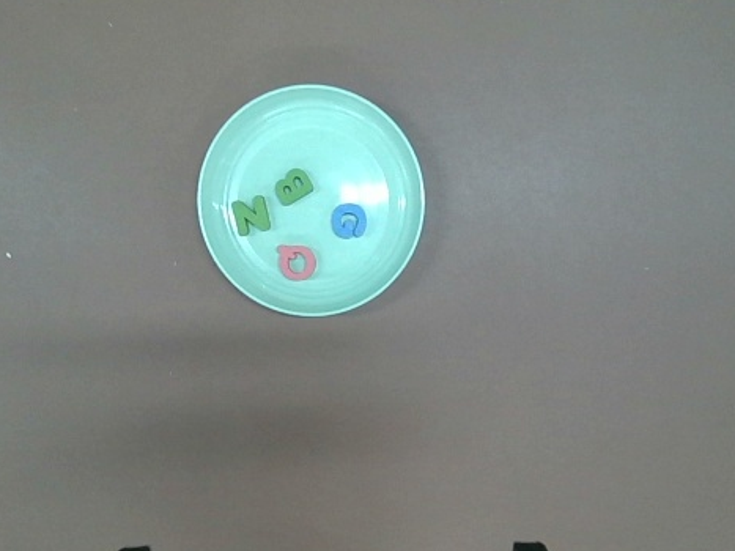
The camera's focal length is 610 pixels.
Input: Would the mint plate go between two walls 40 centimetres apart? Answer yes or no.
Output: Yes
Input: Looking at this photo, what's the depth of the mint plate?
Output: Approximately 53.9 centimetres.
